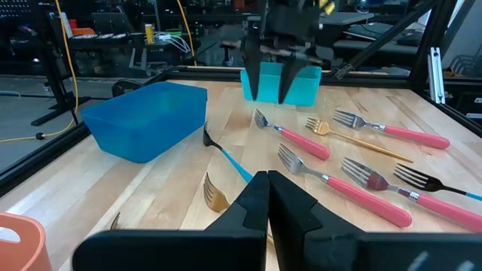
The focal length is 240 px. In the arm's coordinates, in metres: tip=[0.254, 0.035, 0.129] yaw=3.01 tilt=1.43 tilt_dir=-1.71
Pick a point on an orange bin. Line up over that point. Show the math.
Orange bin: pixel (13, 249)
Going straight down, the gripper lands: below the picture
Error right in the picture ≈ -0.183 m
Error up in the picture ≈ 0.035 m
Picture right, in the arm's axes = (cos(yaw), sin(yaw)) = (cos(3.01), sin(3.01)) = (-0.991, 0.131)
Picture up, in the arm's axes = (-sin(yaw), cos(yaw)) = (-0.131, -0.991)
Move = error right · picture right + error up · picture up = -0.183 · (-0.991, 0.131) + 0.035 · (-0.131, -0.991) = (0.177, -0.059) m
Target = tip + move = (0.254, 0.035) + (0.177, -0.059) = (0.431, -0.024) m
Length of the move = √(0.177² + (-0.059)²) = 0.187 m
Lined up to begin with (within 0.02 m)? 0.187 ≥ 0.02, so no
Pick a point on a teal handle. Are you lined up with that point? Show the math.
Teal handle: pixel (239, 169)
Going straight down, the gripper lands: below the picture
Error right in the picture ≈ -0.013 m
Error up in the picture ≈ 0.200 m
Picture right, in the arm's axes = (cos(yaw), sin(yaw)) = (cos(3.01), sin(3.01)) = (-0.991, 0.131)
Picture up, in the arm's axes = (-sin(yaw), cos(yaw)) = (-0.131, -0.991)
Move = error right · picture right + error up · picture up = -0.013 · (-0.991, 0.131) + 0.200 · (-0.131, -0.991) = (-0.013, -0.200) m
Target = tip + move = (0.254, 0.035) + (-0.013, -0.200) = (0.241, -0.165) m
Length of the move = √((-0.013)² + (-0.200)²) = 0.200 m
Lined up (within 0.02 m)? 0.200 ≥ 0.02, so no
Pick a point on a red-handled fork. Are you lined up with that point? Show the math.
Red-handled fork: pixel (310, 146)
Going straight down, the gripper lands: below the picture
Error right in the picture ≈ 0.099 m
Error up in the picture ≈ 0.251 m
Picture right, in the arm's axes = (cos(yaw), sin(yaw)) = (cos(3.01), sin(3.01)) = (-0.991, 0.131)
Picture up, in the arm's axes = (-sin(yaw), cos(yaw)) = (-0.131, -0.991)
Move = error right · picture right + error up · picture up = 0.099 · (-0.991, 0.131) + 0.251 · (-0.131, -0.991) = (-0.131, -0.236) m
Target = tip + move = (0.254, 0.035) + (-0.131, -0.236) = (0.123, -0.201) m
Length of the move = √((-0.131)² + (-0.236)²) = 0.270 m
Lined up (within 0.02 m)? 0.270 ≥ 0.02, so no
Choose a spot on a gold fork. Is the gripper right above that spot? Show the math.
Gold fork: pixel (318, 126)
Going straight down, the gripper lands: below the picture
Error right in the picture ≈ 0.131 m
Error up in the picture ≈ 0.322 m
Picture right, in the arm's axes = (cos(yaw), sin(yaw)) = (cos(3.01), sin(3.01)) = (-0.991, 0.131)
Picture up, in the arm's axes = (-sin(yaw), cos(yaw)) = (-0.131, -0.991)
Move = error right · picture right + error up · picture up = 0.131 · (-0.991, 0.131) + 0.322 · (-0.131, -0.991) = (-0.172, -0.302) m
Target = tip + move = (0.254, 0.035) + (-0.172, -0.302) = (0.082, -0.267) m
Length of the move = √((-0.172)² + (-0.302)²) = 0.348 m
Lined up (within 0.02 m)? 0.348 ≥ 0.02, so no
